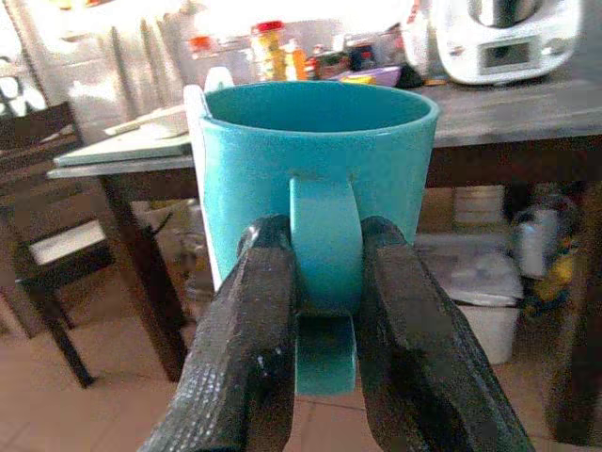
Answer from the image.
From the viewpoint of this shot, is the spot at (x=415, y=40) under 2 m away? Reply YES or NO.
YES
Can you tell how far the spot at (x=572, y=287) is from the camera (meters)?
0.686 m
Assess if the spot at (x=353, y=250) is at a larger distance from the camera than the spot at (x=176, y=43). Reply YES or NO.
NO
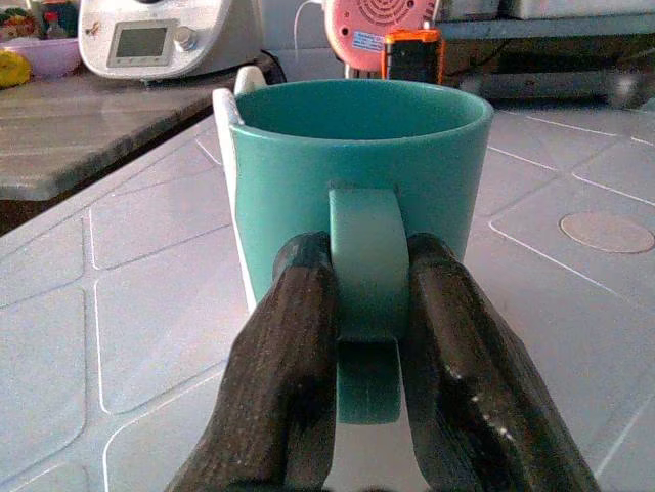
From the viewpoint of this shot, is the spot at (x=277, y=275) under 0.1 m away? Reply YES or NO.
YES
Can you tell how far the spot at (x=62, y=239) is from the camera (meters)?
0.251 m
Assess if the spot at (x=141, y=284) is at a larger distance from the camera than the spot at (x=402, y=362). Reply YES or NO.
YES
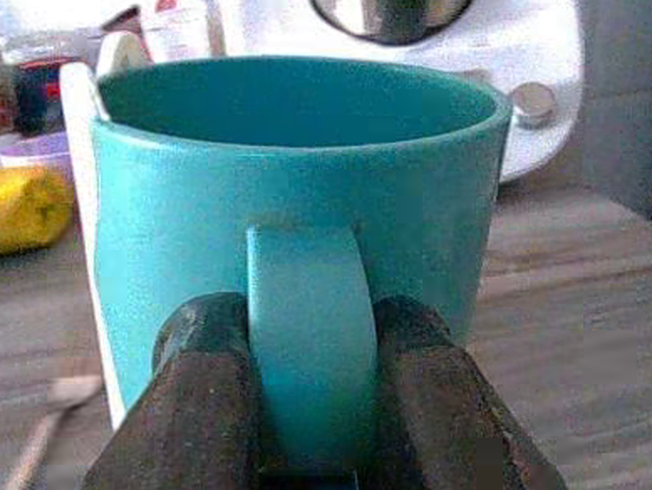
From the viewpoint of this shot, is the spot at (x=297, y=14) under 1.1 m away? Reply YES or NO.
YES
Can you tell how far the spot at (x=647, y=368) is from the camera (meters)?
0.300 m
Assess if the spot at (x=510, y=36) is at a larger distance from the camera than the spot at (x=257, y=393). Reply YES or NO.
YES
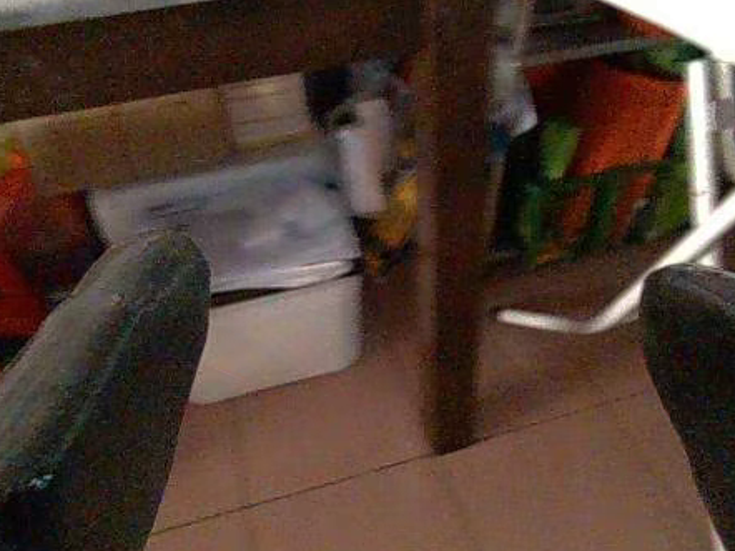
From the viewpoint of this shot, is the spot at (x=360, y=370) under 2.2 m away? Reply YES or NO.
YES
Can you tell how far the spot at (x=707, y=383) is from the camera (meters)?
0.085 m
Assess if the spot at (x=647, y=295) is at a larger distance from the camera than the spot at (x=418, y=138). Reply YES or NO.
NO
